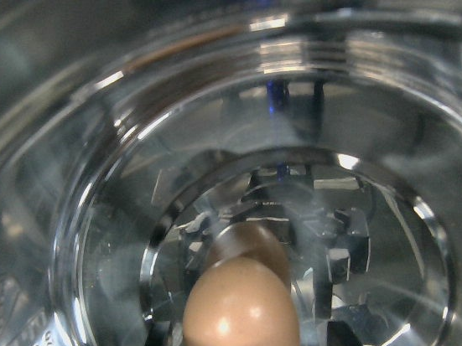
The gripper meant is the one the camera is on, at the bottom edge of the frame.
Q1. What lateral correction lines the TCP up with the tan egg at [240, 330] (centimetres)? Answer in a sentence.
A1. Centering the tool tip on the tan egg at [240, 330] calls for a sideways translation of 0.6 cm to the left.

Q2. In its own camera frame, must the tool tip rise or drop to point straight at the tan egg at [240, 330]? Answer in a sentence.
A2. In the camera picture, the vertical way to aim at the tan egg at [240, 330] is up.

Q3. How far away from the viewer does the tan egg at [240, 330] sit (centimetres)? Answer in a sentence.
A3. Along the camera's viewing axis, the tan egg at [240, 330] is 12.2 cm out.

